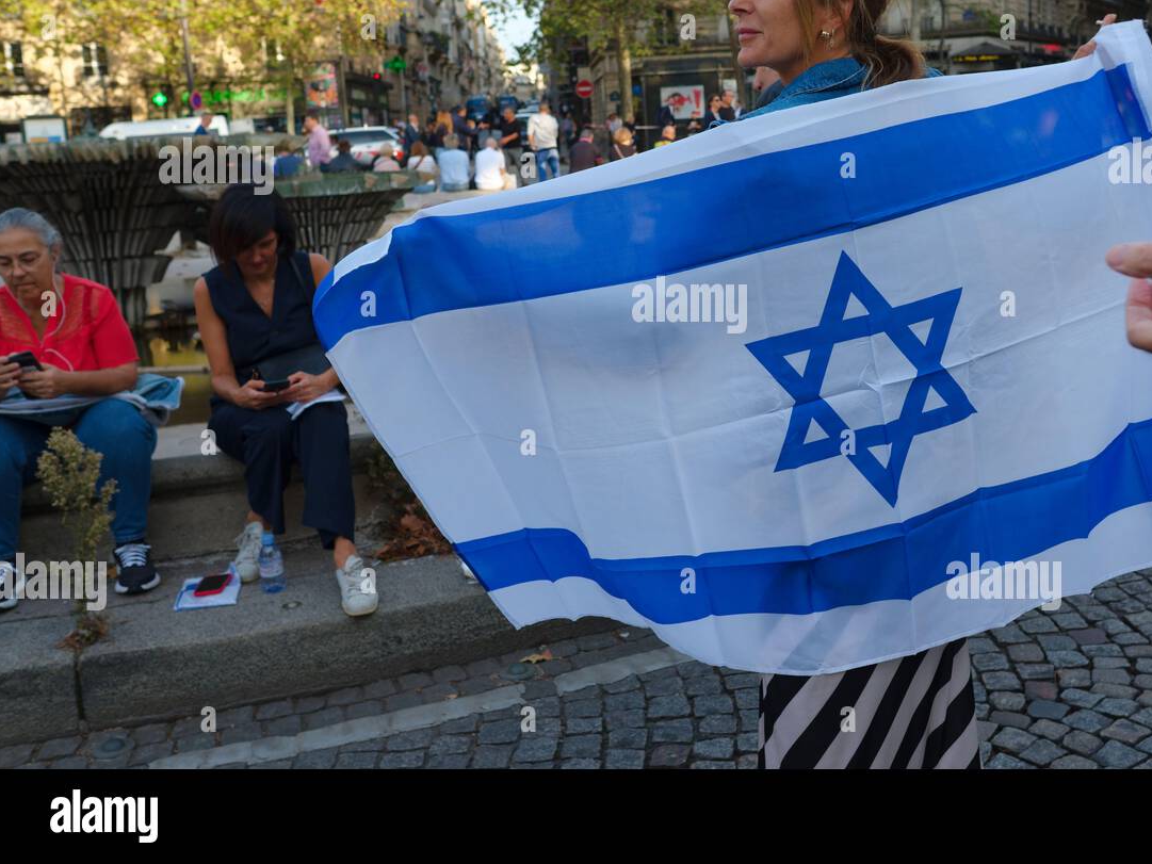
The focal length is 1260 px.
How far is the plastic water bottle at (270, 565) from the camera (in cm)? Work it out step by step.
Endpoints: (265, 531), (273, 593)
Real size ≈ 22.9 cm
Apparent size = √((273 − 265)² + (593 − 531)²) = 63 px
Distance = focal length × real size ÷ apparent size = 1260 × 22.9 ÷ 63 = 458.0 cm
